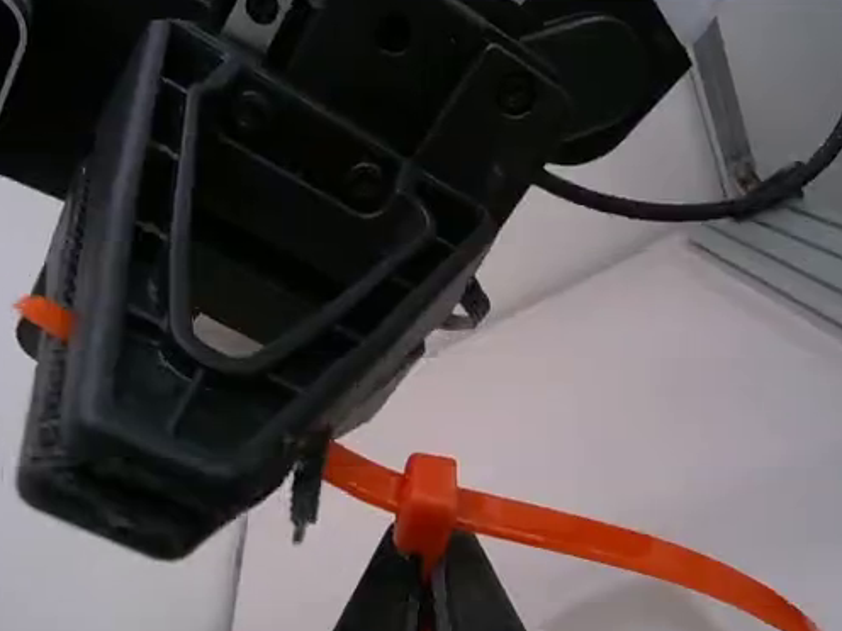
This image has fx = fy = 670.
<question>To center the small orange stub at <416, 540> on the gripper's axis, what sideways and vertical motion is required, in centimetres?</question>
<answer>left: 0.2 centimeters, up: 1.4 centimeters</answer>
